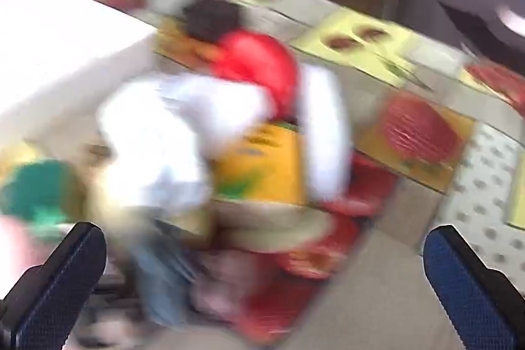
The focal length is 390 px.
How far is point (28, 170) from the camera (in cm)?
19.4
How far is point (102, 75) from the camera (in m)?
0.30
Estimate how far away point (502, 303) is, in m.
0.07
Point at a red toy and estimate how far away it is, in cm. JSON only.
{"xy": [260, 65], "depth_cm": 26.4}
